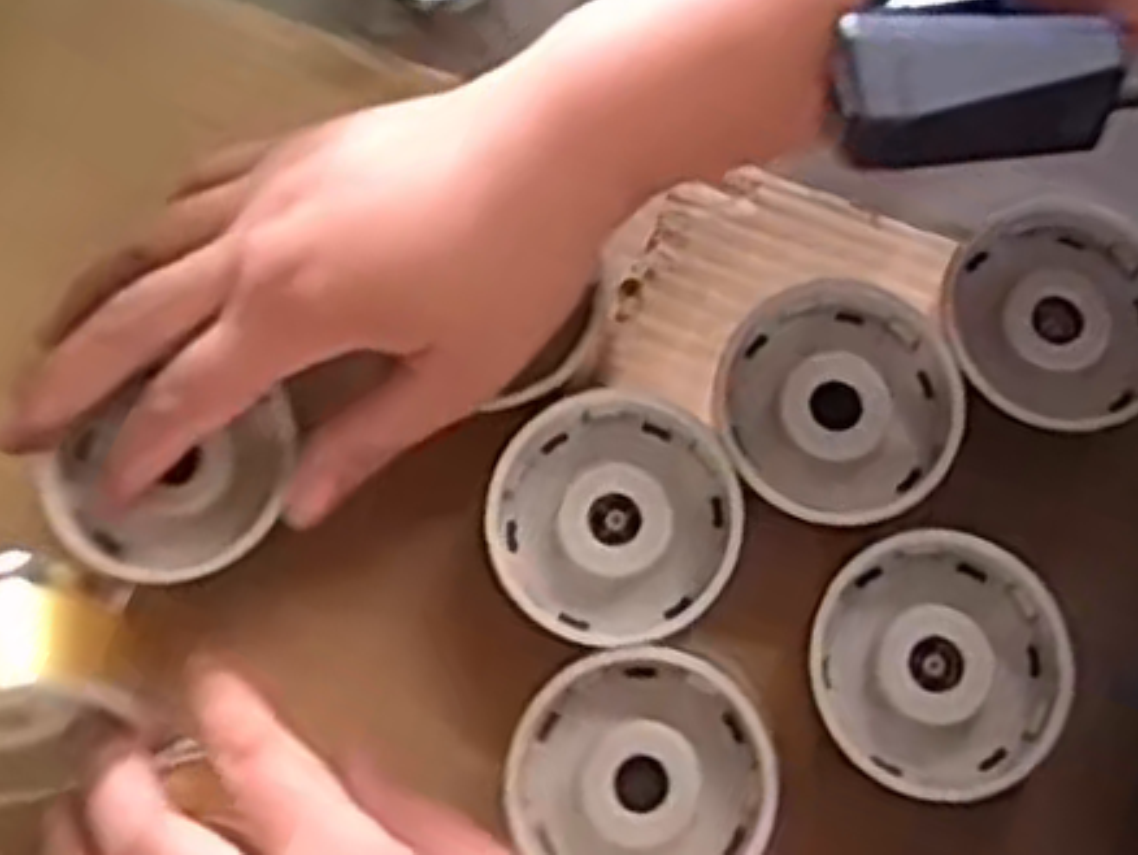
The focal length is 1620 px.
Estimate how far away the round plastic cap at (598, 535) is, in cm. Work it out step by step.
Endpoints: (483, 518), (745, 518)
True size: about 7.4 cm
Size in pixels = 745 - 483 = 262 px
Distance = focal length * true size / size in pixels = 1620 * 7.4 / 262 = 45.8 cm
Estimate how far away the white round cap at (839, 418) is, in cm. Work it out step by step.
Endpoints: (712, 402), (967, 402)
True size: about 7.3 cm
Size in pixels = 967 - 712 = 255 px
Distance = focal length * true size / size in pixels = 1620 * 7.3 / 255 = 46.4 cm
